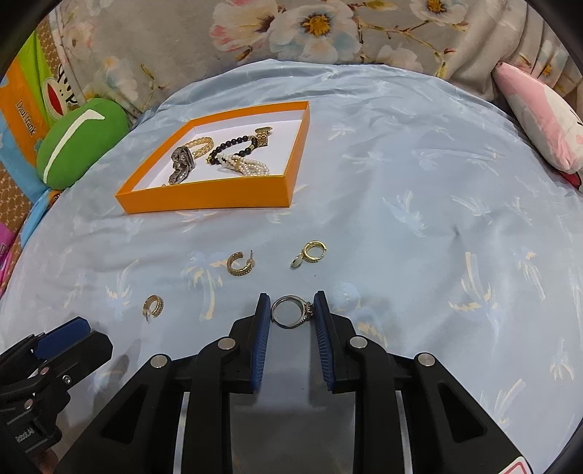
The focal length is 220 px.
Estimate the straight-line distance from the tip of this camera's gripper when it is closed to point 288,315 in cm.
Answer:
0.7

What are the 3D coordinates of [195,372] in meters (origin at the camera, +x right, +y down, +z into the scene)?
(-0.032, 0.042, 0.061)

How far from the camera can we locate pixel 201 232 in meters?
0.176

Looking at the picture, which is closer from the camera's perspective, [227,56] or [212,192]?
[212,192]

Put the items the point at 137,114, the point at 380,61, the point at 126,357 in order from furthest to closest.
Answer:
the point at 137,114 → the point at 380,61 → the point at 126,357

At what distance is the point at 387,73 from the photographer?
381mm

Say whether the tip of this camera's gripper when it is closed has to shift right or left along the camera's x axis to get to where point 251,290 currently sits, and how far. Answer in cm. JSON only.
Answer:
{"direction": "left", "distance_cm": 2.7}

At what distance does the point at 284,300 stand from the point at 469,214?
0.170 metres

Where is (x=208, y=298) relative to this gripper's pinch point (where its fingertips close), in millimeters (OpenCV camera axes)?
(-56, -2, 8)

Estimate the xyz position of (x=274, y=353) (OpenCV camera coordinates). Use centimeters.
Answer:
(-1.0, 5.8, 11.1)

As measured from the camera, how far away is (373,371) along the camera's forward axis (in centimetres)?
6.3

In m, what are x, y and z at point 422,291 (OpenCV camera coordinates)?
(0.078, 0.028, 0.119)

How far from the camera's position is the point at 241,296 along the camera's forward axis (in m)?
0.135

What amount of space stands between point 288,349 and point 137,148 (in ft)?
1.707

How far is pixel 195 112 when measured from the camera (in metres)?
0.430

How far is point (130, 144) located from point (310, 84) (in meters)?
0.439

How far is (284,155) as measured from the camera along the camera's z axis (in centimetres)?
24.0

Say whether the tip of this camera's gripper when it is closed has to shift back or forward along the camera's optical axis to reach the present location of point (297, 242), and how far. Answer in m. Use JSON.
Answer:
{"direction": "forward", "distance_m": 0.028}

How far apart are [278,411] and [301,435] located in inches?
0.70

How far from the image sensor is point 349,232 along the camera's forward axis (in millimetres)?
156

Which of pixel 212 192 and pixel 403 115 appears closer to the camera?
pixel 212 192

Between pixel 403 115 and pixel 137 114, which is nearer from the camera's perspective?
pixel 403 115

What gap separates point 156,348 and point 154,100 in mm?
712

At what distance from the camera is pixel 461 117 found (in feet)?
0.984

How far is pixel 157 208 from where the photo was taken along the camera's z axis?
7.96 inches

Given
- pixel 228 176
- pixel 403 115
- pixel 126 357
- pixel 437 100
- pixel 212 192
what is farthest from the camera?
pixel 437 100

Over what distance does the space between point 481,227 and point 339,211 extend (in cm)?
12.6
